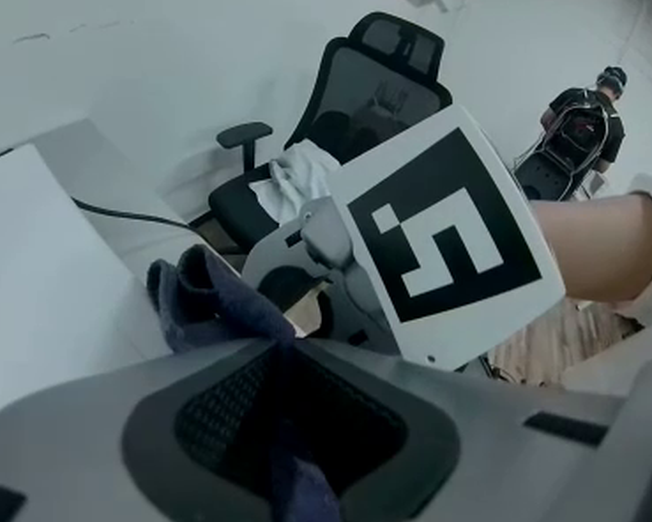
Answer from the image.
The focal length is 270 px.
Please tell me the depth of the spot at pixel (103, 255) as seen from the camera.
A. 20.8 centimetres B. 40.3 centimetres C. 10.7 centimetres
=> C. 10.7 centimetres
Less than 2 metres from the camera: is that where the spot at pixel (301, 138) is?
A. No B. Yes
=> B. Yes
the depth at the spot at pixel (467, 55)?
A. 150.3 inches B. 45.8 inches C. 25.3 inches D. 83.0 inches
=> D. 83.0 inches
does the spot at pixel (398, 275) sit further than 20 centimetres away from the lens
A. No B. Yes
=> A. No
